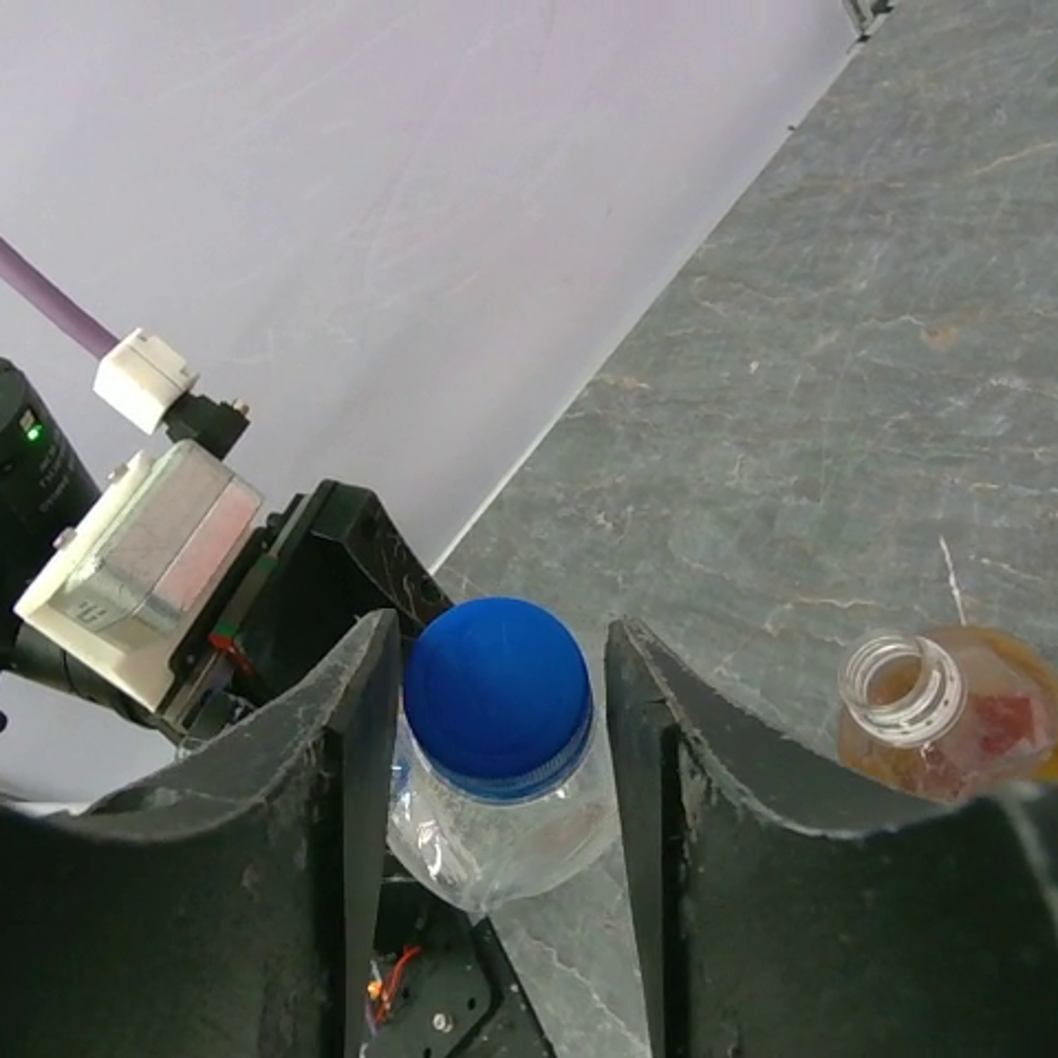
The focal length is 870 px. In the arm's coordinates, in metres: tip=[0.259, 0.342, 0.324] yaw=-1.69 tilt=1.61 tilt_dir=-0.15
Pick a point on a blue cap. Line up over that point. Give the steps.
Blue cap: at (497, 673)
Spot straight below the gripper: (1046, 990)
Gap right in the picture ≈ 0.006 m, ignoring height (the point only appears left of the landing spot because of the viewpoint)
Gap up in the picture ≈ -0.014 m, ignoring height (the point only appears above the landing spot because of the viewpoint)
Picture right, in the arm's axes = (cos(yaw), sin(yaw)) = (cos(-1.69), sin(-1.69)) = (-0.119, -0.993)
Picture up, in the arm's axes = (-sin(yaw), cos(yaw)) = (0.993, -0.119)
Move = gap right * picture right + gap up * picture up = 0.006 * (-0.119, -0.993) + (-0.014) * (0.993, -0.119) = (-0.015, -0.004) m
Target = tip + move = (0.259, 0.342) + (-0.015, -0.004) = (0.244, 0.338) m
Distance to move = sqrt((-0.015)^2 + (-0.004)^2) = 0.016 m
Lined up before the move (within 0.02 m)? 0.016 < 0.02, so yes
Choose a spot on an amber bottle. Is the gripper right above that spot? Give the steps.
Amber bottle: at (951, 710)
Spot straight below the gripper: (1046, 990)
Gap right in the picture ≈ 0.037 m, ignoring height (the point only appears left of the landing spot because of the viewpoint)
Gap up in the picture ≈ 0.030 m
Picture right, in the arm's axes = (cos(yaw), sin(yaw)) = (cos(-1.69), sin(-1.69)) = (-0.119, -0.993)
Picture up, in the arm's axes = (-sin(yaw), cos(yaw)) = (0.993, -0.119)
Move = gap right * picture right + gap up * picture up = 0.037 * (-0.119, -0.993) + 0.030 * (0.993, -0.119) = (0.025, -0.040) m
Target = tip + move = (0.259, 0.342) + (0.025, -0.040) = (0.284, 0.302) m
Distance to move = sqrt(0.025^2 + (-0.040)^2) = 0.047 m
Lined up (within 0.02 m)? 0.047 >= 0.02, so no
